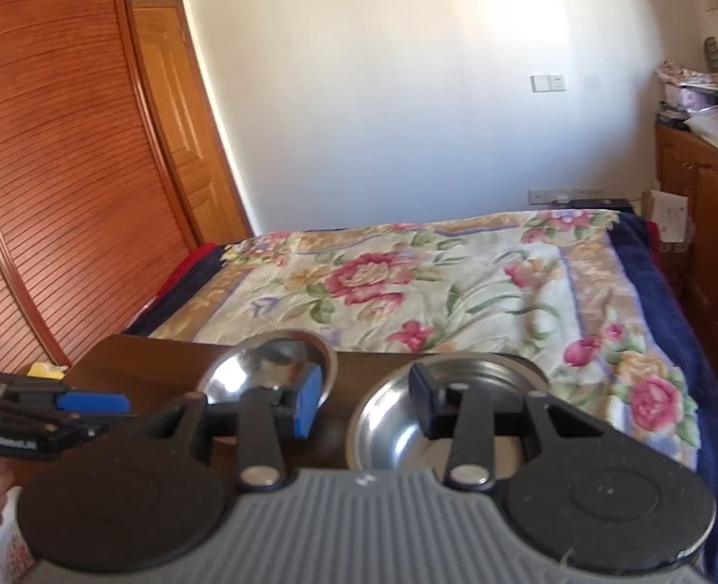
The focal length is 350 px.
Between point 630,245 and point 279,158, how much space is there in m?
1.947

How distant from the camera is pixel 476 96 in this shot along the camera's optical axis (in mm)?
1530

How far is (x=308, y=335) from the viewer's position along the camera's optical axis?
12.68 inches

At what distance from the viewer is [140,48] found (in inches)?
36.15

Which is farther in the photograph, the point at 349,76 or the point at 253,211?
the point at 253,211

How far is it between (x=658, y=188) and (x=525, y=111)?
0.815 metres

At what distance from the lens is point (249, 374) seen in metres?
0.326

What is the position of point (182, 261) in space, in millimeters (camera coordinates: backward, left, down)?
(-1260, 684, -116)

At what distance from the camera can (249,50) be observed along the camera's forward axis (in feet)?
5.682

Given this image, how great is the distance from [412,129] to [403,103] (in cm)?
15.0

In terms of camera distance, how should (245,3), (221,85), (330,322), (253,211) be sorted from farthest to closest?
(253,211), (221,85), (245,3), (330,322)

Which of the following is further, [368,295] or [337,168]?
[337,168]

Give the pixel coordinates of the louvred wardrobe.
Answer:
(61, 187)

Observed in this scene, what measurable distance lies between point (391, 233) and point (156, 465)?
1.229 meters

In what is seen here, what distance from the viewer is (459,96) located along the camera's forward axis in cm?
156.0

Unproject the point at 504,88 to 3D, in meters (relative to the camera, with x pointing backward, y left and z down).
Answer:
(-1.454, -0.713, -1.004)

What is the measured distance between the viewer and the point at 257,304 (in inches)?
41.21

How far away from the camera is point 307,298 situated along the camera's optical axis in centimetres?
101.9
